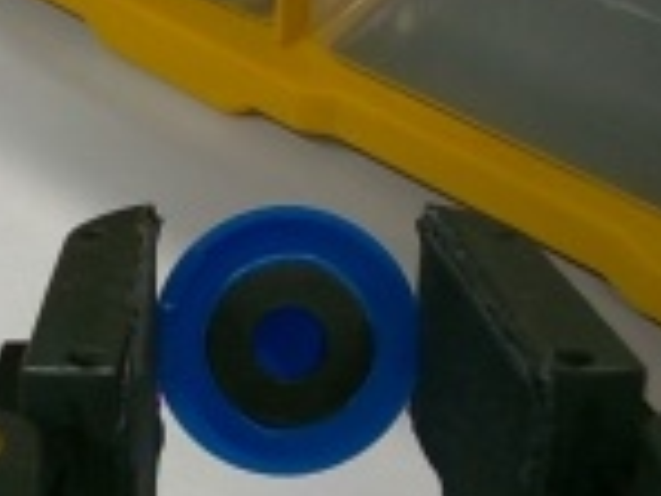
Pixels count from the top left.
depth of the blue round disc @ [288, 346]
In centimetres, please.
It's roughly 8.8cm from the lens.
The point at [221, 24] to the blue round disc @ [288, 346], how far (centimetres)?
Around 19.0cm, point to point.
whether the point at [301, 382] is farther from the viewer than the point at [221, 24]
no
What's the camera's distance to the point at [466, 82] (centimetres)?
Close to 23.7cm.
